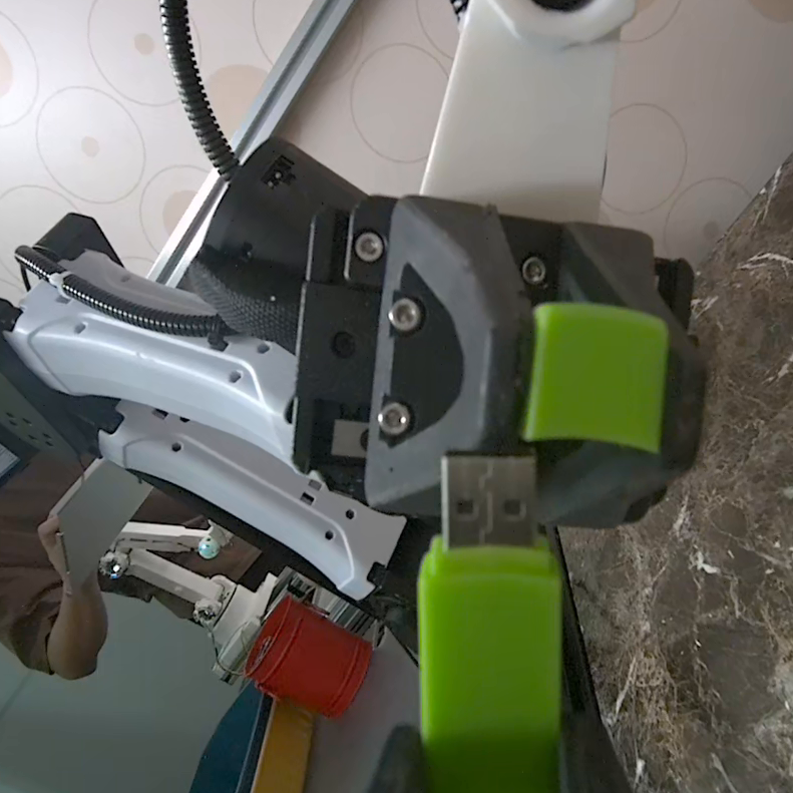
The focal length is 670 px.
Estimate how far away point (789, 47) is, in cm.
67.7
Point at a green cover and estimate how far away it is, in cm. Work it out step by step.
Location: (488, 588)
Edge pixels: (421, 705), (560, 705)
Size in pixels = 560 - 421 = 139 px
True size ≈ 1.8 cm
Depth = focal length × true size / size in pixels = 670 × 1.8 / 139 = 8.7 cm
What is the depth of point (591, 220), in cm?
17.1
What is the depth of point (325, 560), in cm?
44.0
